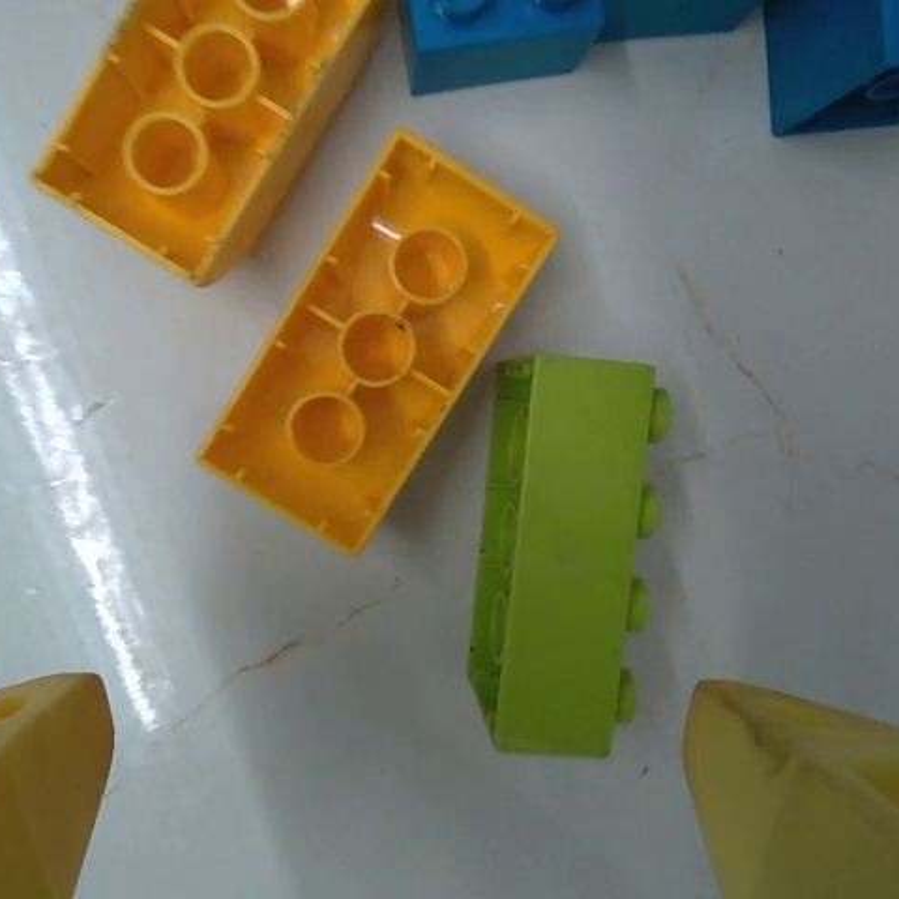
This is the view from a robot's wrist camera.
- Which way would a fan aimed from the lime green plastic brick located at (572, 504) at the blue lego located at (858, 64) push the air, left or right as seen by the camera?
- right
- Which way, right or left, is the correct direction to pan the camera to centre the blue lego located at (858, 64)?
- right
